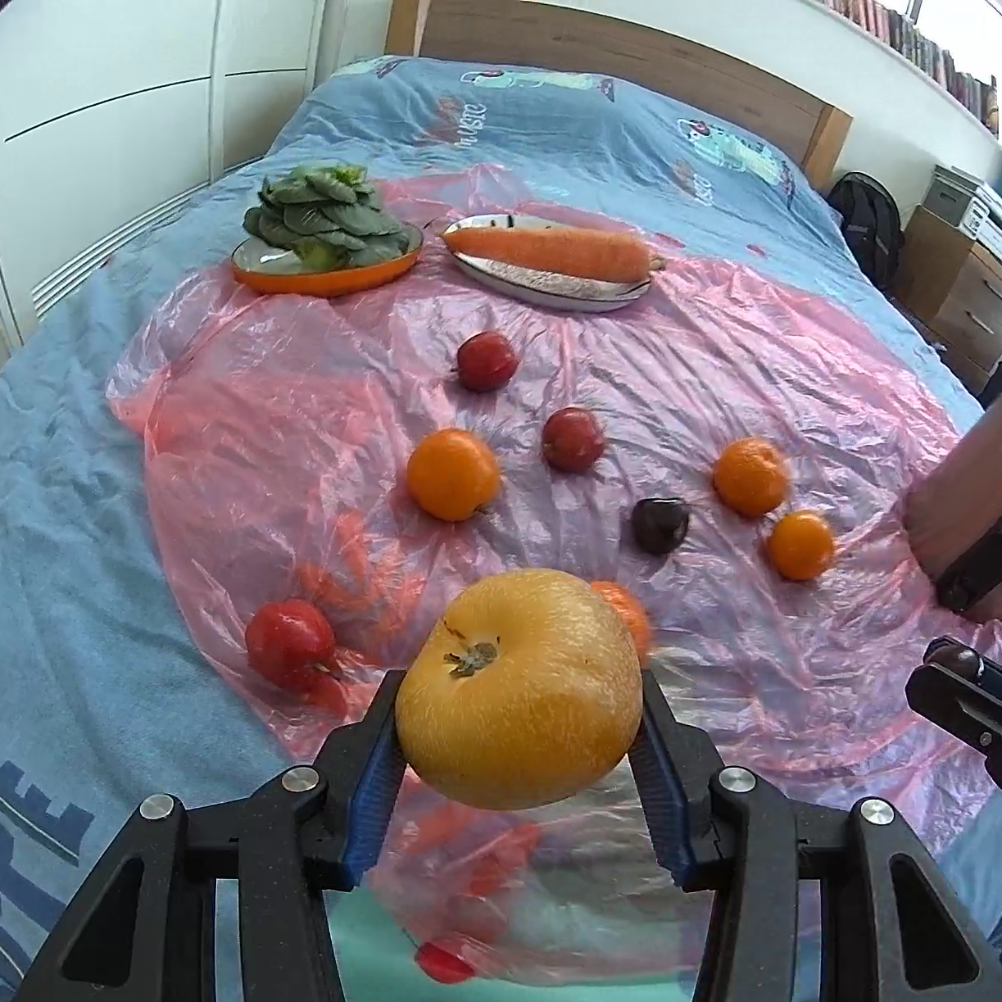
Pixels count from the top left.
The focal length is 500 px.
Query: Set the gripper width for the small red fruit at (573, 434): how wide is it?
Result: 3.1 centimeters.
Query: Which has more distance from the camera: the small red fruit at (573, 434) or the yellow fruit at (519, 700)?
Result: The small red fruit.
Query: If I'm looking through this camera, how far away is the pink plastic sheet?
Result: 22.3 centimeters.
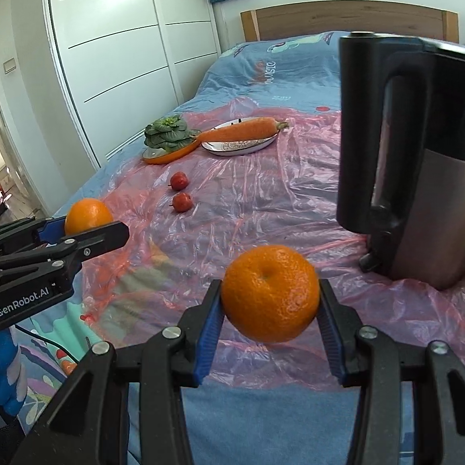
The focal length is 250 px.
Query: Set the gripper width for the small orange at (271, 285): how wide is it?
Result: 4.2 centimeters.
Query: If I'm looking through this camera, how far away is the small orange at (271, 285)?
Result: 9.5 centimeters.
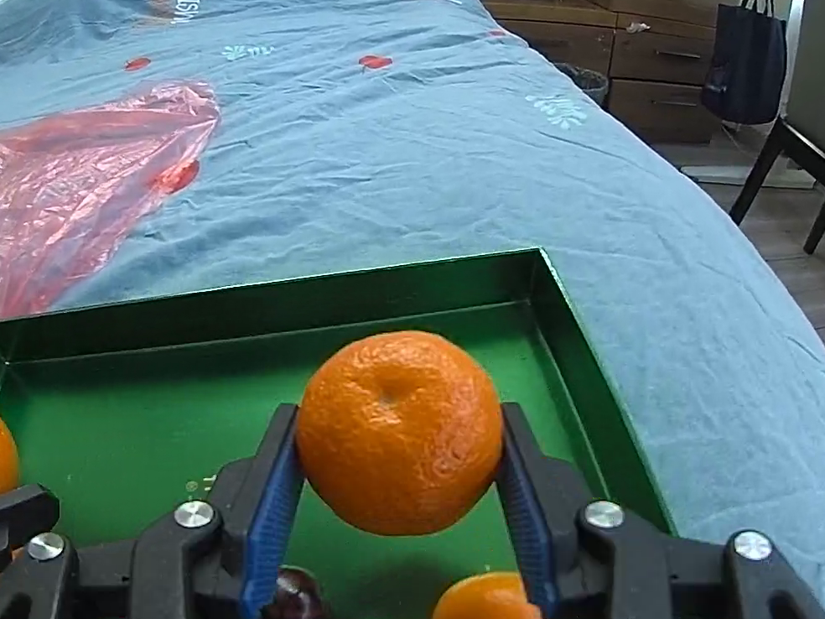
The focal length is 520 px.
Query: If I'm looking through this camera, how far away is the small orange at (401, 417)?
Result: 9.4 centimeters.
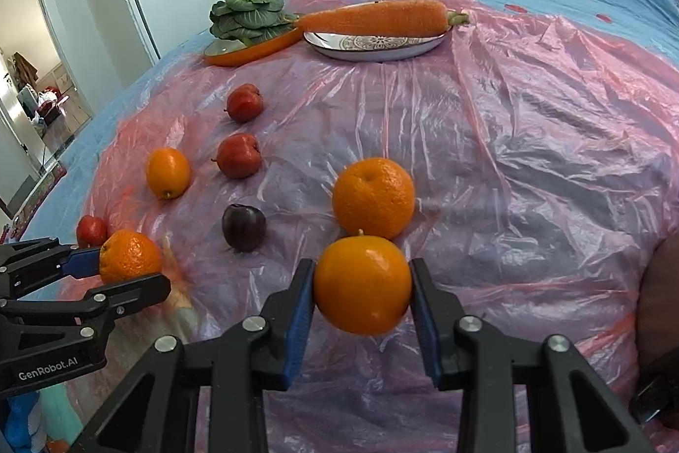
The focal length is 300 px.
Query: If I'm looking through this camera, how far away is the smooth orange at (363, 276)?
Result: 9.8 centimeters.
